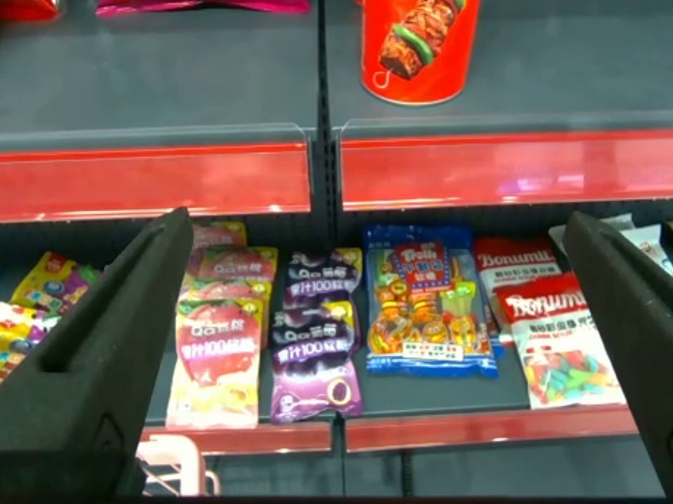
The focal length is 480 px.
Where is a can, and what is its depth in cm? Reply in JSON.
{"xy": [420, 8], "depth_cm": 23.9}
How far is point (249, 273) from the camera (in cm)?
67.4
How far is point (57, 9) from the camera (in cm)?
37.6
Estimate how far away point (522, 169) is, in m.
0.26
